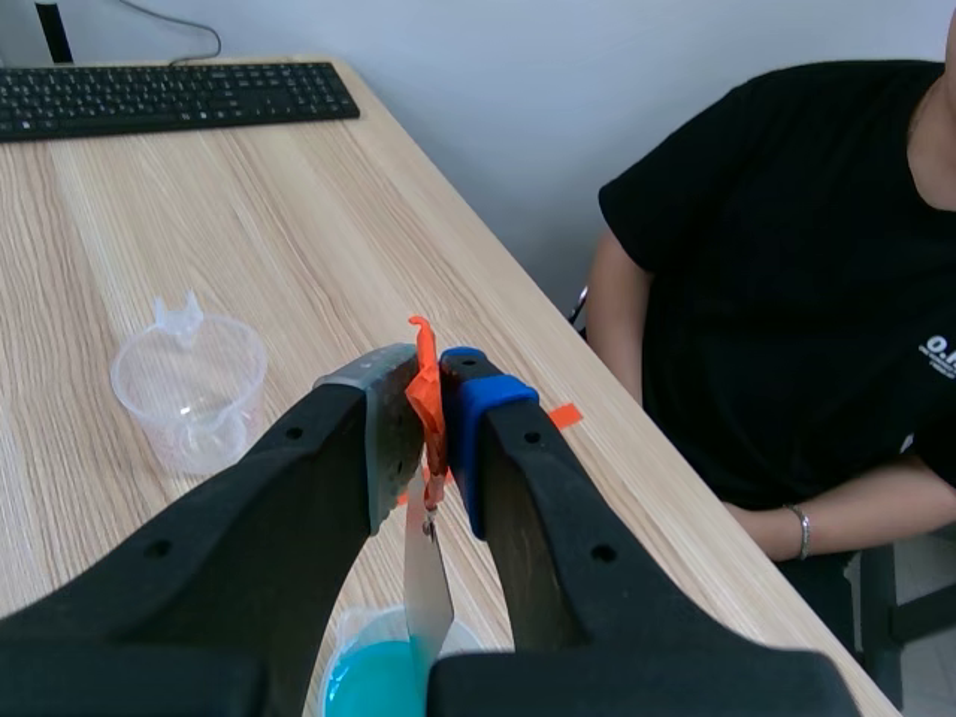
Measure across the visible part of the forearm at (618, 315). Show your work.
True size: about 7.3 cm
Edges: (587, 313), (644, 318)
Size in pixels = sqrt((644 - 587)^2 + (318 - 313)^2) = 57 px
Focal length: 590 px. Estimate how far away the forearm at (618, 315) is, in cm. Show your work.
Distance from the camera = focal length * true size / size in pixels = 590 * 7.3 / 57 = 75.6 cm
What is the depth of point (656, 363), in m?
0.735
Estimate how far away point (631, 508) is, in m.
0.495
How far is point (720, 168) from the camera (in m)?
0.664
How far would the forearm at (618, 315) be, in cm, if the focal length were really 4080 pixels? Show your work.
Distance from the camera = focal length * true size / size in pixels = 4080 * 7.3 / 57 = 522.5 cm
